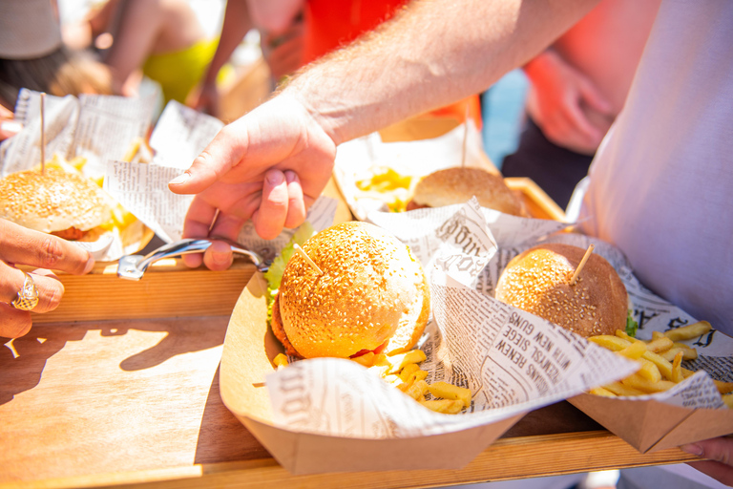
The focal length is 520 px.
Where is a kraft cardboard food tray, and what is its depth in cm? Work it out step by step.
Position in the image: (317, 448)
Endpoints: (222, 365), (457, 468)
Span in the image = sqrt((457 - 222)^2 + (468 - 365)^2) = 257 px
True span ≈ 14.0 cm
Distance = focal length * true span / span in the image = 520 * 14.0 / 257 = 28.3 cm
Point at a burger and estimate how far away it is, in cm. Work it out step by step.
Position in the image: (351, 294)
Endpoints: (271, 317), (424, 277)
Span in the image = sqrt((424 - 271)^2 + (317 - 277)^2) = 158 px
True span ≈ 11.4 cm
Distance = focal length * true span / span in the image = 520 * 11.4 / 158 = 37.5 cm
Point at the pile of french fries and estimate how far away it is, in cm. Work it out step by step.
Position in the image: (411, 380)
Endpoints: (280, 353), (469, 399)
Span in the image = sqrt((469 - 280)^2 + (399 - 353)^2) = 195 px
True span ≈ 13.4 cm
Distance = focal length * true span / span in the image = 520 * 13.4 / 195 = 35.7 cm
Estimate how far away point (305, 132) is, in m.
0.450
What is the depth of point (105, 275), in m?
0.432
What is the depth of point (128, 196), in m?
0.483
